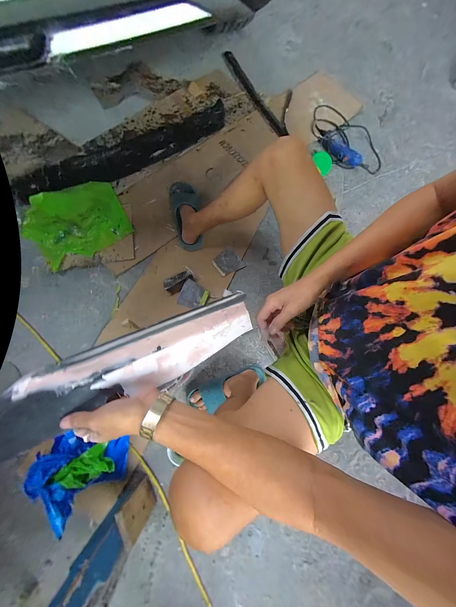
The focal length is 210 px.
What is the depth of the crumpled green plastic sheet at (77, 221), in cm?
81.9
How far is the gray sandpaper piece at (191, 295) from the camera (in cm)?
76.6
